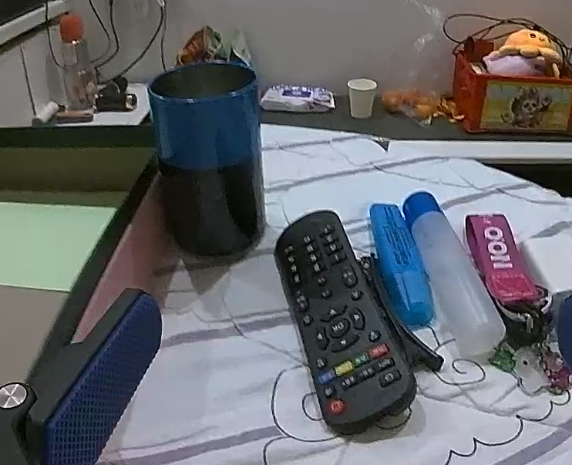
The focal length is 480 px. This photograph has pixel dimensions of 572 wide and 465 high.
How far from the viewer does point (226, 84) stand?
28.5 centimetres

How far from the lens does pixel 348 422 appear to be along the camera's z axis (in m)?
0.20

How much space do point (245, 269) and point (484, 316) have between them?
146mm

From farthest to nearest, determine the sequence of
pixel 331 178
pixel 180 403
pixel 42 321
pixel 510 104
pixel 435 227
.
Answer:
pixel 510 104, pixel 331 178, pixel 435 227, pixel 42 321, pixel 180 403

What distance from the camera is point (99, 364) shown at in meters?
0.09

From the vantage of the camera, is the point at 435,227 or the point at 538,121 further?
the point at 538,121

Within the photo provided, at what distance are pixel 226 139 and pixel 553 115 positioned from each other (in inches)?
44.33

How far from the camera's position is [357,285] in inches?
9.93

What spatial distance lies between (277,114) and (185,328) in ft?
3.42

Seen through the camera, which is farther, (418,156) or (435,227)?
(418,156)

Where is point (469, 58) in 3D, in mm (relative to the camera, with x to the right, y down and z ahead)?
(484, -459, 1141)

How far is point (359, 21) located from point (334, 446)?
1.21 m

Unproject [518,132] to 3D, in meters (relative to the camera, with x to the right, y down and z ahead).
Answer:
(0.605, -0.252, 1.120)

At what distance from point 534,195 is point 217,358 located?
270mm

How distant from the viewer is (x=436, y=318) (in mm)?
255

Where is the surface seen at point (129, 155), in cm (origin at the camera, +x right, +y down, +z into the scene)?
(-12.0, -5.5, 34.7)

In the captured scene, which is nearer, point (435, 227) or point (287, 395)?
point (287, 395)

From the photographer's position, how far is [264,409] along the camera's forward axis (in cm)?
21.7

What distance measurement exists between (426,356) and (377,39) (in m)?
1.17

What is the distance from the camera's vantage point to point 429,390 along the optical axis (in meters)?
0.22

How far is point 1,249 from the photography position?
1.020 ft

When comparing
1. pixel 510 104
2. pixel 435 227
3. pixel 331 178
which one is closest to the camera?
pixel 435 227

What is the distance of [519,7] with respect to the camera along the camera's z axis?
1110 mm
